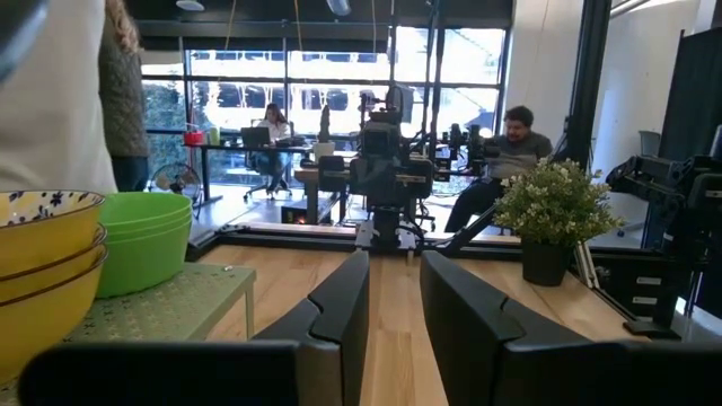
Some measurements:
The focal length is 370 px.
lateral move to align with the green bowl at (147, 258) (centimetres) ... left: 18
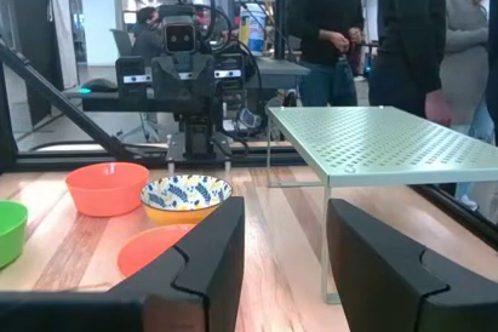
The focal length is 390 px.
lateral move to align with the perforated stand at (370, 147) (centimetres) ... right: 12
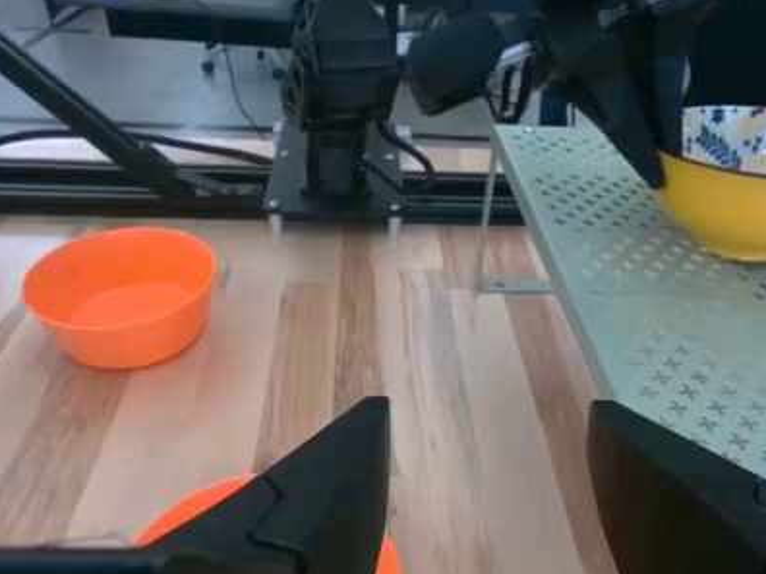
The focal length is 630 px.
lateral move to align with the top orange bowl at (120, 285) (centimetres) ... left: 25
